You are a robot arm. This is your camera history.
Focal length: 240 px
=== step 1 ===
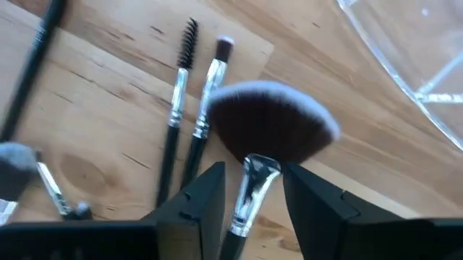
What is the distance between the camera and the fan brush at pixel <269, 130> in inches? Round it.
I'd say 5 inches.

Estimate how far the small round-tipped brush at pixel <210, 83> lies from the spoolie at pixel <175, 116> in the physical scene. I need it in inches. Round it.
1 inch

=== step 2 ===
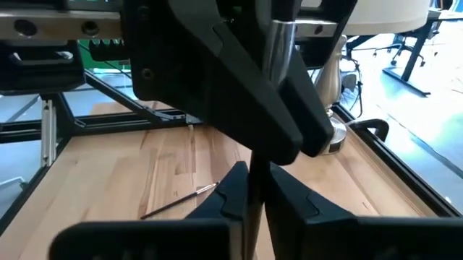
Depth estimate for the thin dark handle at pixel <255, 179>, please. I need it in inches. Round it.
I'd estimate 4 inches.

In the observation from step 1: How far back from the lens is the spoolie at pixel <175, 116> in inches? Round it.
It's roughly 5 inches from the lens.

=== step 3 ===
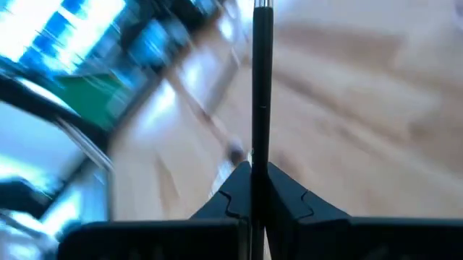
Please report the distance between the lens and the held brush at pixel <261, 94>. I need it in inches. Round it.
Its depth is about 3 inches.

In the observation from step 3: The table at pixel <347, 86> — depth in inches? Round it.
It's about 8 inches away.

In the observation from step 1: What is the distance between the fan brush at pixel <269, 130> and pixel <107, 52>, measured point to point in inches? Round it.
Around 4 inches.

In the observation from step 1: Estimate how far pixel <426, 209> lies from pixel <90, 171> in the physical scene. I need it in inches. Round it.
Around 8 inches.

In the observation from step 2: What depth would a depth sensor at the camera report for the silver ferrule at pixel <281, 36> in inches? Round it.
It's about 3 inches away.

